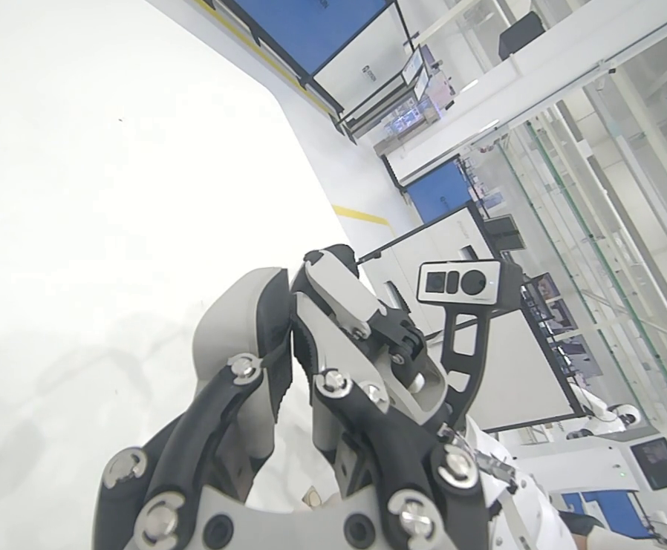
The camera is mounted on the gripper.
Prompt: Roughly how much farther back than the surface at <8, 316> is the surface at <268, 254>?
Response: Approximately 236 mm.

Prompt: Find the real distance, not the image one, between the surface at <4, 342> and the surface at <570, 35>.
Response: It's about 3713 mm.

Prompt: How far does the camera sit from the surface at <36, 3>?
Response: The surface at <36, 3> sits about 228 mm away.

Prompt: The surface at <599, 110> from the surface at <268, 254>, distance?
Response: Looks like 4378 mm.

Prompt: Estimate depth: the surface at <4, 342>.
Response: It's roughly 136 mm from the lens.

